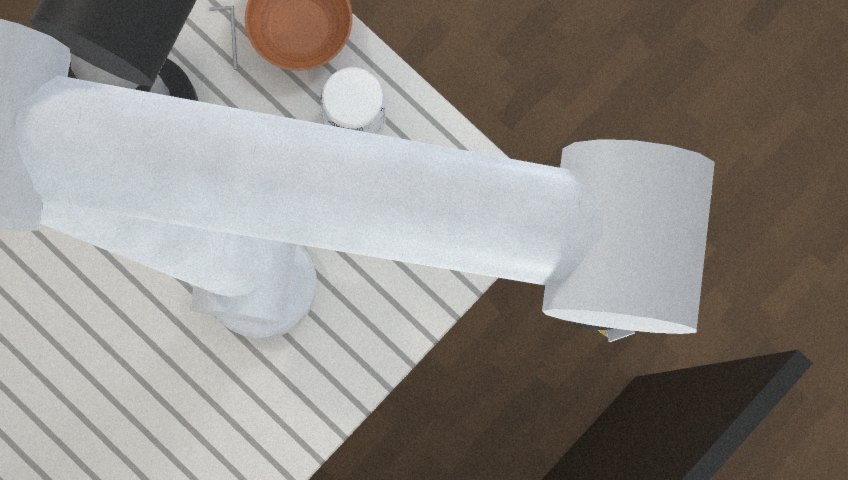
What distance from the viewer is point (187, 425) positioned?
4.679 ft

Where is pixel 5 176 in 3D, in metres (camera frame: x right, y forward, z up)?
(-0.227, 0.680, 0.034)

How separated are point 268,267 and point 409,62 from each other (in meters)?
0.98

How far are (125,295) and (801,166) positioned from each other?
1.22m

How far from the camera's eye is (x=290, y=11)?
1493 millimetres

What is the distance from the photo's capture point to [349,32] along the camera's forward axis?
146.1cm

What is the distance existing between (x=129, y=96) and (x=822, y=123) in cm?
167.2

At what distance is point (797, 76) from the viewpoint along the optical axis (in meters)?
2.16

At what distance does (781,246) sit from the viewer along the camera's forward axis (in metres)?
2.11

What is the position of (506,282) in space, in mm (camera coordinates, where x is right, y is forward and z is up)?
(138, 2092, -71)

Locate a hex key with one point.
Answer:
[232, 29]

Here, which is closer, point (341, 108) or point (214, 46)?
point (341, 108)

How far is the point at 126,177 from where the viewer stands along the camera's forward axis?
69.8 cm

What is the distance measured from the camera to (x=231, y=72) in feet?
4.87

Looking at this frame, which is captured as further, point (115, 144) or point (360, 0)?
point (360, 0)

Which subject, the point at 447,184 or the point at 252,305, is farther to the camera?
the point at 252,305

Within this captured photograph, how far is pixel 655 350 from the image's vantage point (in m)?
2.08

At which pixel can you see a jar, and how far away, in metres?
(354, 101), 1.369 metres

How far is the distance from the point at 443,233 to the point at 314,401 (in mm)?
739
